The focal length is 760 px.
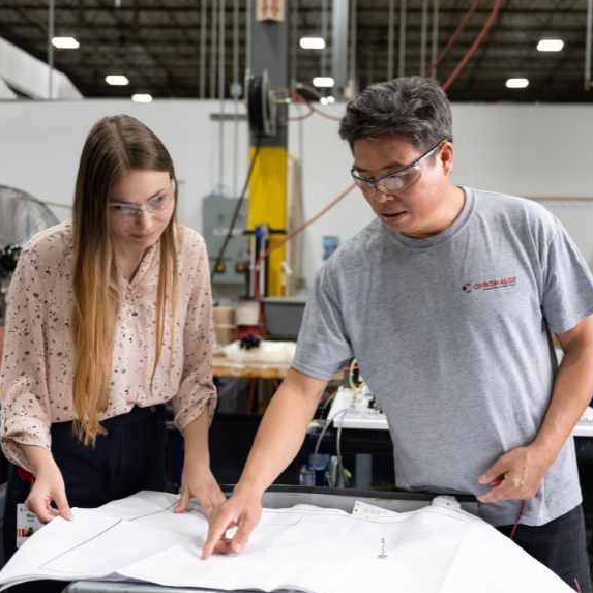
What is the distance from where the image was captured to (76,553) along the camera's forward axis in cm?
86

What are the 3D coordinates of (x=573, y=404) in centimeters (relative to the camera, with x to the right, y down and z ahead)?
(37, 14, 101)

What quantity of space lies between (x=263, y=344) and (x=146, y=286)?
205 cm

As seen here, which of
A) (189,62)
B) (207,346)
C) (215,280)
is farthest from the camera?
(189,62)

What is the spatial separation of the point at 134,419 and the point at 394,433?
0.39 metres

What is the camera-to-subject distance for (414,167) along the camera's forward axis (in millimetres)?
971

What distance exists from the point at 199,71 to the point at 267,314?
9.33 meters

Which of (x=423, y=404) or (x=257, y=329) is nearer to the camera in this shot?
(x=423, y=404)

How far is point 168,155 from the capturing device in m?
1.10

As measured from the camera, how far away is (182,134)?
591 cm

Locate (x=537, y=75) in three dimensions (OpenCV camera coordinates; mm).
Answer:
(3521, -3233, 11172)

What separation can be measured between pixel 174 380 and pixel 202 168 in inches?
194

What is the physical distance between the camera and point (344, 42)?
20.3 ft

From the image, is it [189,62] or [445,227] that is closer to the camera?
[445,227]

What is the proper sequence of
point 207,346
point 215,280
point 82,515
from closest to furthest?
point 82,515
point 207,346
point 215,280

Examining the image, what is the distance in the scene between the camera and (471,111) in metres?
5.95

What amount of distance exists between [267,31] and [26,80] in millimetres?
5053

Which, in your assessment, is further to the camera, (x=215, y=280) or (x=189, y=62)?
(x=189, y=62)

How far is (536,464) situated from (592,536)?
87.0 inches

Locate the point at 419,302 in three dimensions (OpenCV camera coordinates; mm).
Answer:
(170, 9, 1048)

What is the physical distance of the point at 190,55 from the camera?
428 inches

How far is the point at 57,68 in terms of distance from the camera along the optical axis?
1108cm

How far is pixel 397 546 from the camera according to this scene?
2.92 ft
